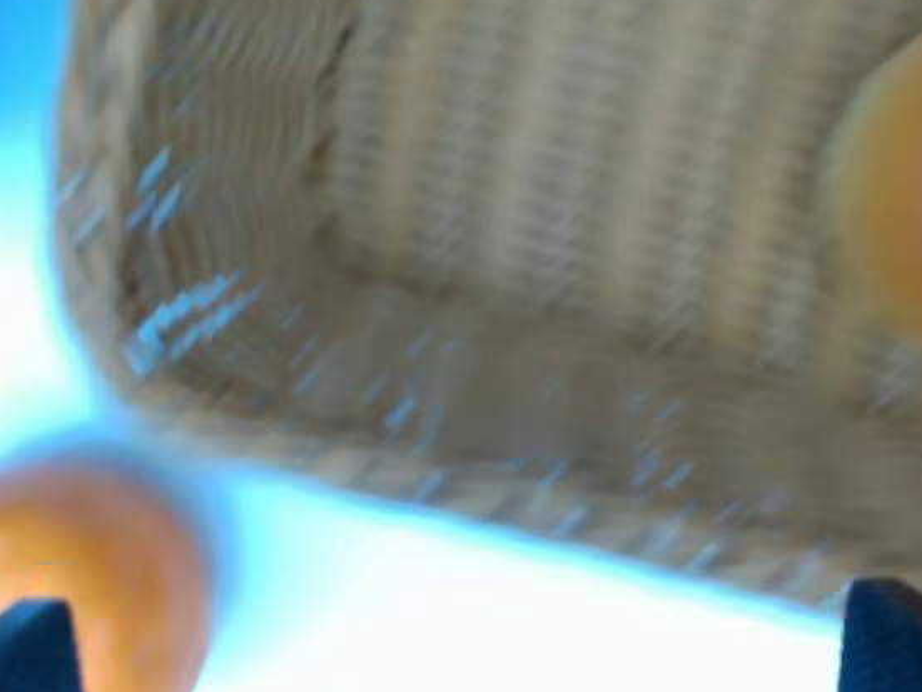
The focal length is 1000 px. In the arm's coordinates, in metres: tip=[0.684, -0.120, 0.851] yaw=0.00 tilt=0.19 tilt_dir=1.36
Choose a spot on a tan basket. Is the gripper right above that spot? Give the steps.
Tan basket: pixel (560, 278)
Where the gripper would land: (435, 493)
Gap right in the image ≈ 0.031 m
Gap up in the image ≈ 0.031 m
Image right, in the arm's axes = (cos(yaw), sin(yaw)) = (cos(0.00), sin(0.00)) = (1.000, 0.000)
Image up, in the arm's axes = (-sin(yaw), cos(yaw)) = (0.000, 1.000)
Move = gap right × image right + gap up × image up = 0.031 × (1.000, 0.000) + 0.031 × (0.000, 1.000) = (0.031, 0.031) m
Target = tip + move = (0.684, -0.120) + (0.031, 0.031) = (0.715, -0.089) m
Length of the move = √(0.031² + 0.031²) = 0.044 m
Lined up (within 0.02 m)? 0.044 ≥ 0.02, so no
